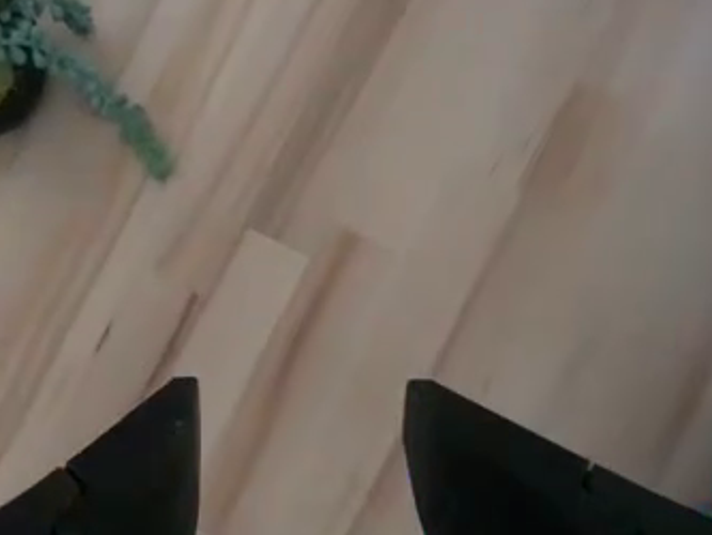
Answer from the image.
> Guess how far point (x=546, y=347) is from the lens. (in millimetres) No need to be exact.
422
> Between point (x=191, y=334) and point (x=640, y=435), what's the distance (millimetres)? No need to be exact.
265
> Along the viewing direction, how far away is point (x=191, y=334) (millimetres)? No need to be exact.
412
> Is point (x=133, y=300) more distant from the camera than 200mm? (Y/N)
Y
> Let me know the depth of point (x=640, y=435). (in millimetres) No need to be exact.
418
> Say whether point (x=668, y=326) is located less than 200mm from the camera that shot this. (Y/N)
N
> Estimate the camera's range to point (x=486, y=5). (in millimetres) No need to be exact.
445
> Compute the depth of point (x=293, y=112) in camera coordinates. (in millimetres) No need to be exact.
432
